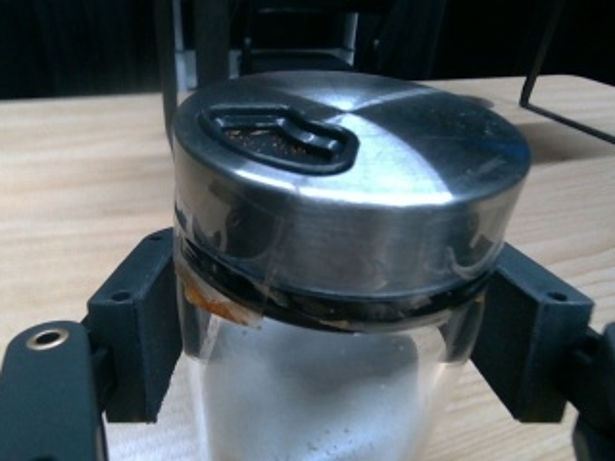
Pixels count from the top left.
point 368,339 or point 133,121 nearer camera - Point 368,339.
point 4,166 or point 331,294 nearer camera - Point 331,294.
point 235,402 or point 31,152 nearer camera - Point 235,402.
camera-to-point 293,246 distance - 6.1 centimetres.
